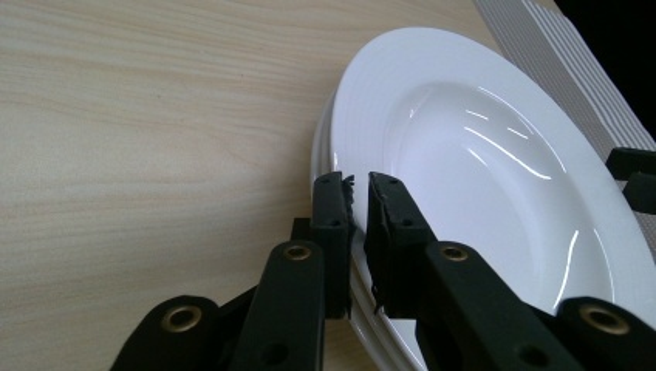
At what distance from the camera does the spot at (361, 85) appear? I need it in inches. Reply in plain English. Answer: Looking through the camera, the spot at (361, 85) is about 5.8 inches away.
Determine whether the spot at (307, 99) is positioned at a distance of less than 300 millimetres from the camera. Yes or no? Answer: Yes
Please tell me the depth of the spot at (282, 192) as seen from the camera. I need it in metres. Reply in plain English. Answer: Looking through the camera, the spot at (282, 192) is about 0.164 metres away.
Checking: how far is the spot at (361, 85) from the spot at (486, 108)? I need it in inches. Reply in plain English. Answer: distance from the spot at (361, 85) to the spot at (486, 108) is roughly 4.1 inches
